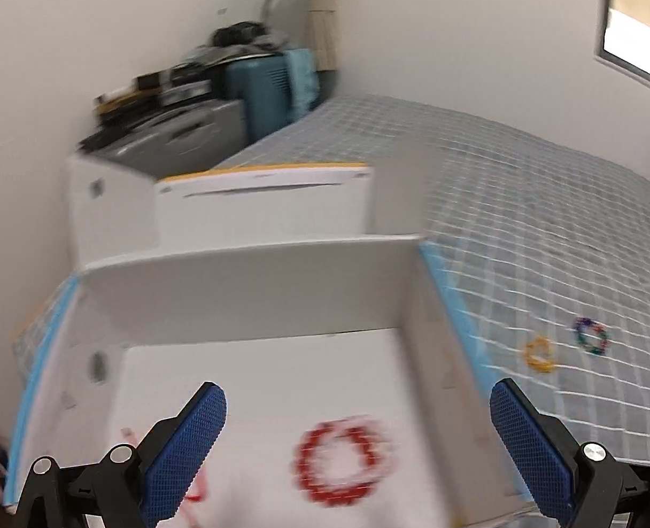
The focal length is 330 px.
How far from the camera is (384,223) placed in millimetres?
433

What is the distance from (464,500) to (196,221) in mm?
487

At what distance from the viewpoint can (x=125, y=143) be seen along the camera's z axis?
61.4 centimetres

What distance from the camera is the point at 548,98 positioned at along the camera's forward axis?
85.9cm

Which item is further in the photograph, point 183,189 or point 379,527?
point 183,189

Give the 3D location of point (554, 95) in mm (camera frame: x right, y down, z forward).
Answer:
(778, -626, 842)

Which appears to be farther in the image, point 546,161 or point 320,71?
point 320,71

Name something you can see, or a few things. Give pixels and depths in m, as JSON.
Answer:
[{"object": "open white cardboard box", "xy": [263, 277], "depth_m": 0.288}]

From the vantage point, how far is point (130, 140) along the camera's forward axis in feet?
2.056

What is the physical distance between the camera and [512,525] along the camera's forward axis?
0.567 ft

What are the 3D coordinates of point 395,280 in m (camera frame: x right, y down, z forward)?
(0.066, 0.015, 0.304)

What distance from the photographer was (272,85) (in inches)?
36.42

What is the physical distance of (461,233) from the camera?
1.729 feet

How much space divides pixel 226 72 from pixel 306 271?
87.3 cm

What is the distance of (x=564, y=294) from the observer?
1.315 feet

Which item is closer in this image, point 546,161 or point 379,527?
point 379,527

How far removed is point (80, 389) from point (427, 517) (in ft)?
1.059

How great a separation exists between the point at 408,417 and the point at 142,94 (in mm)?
944
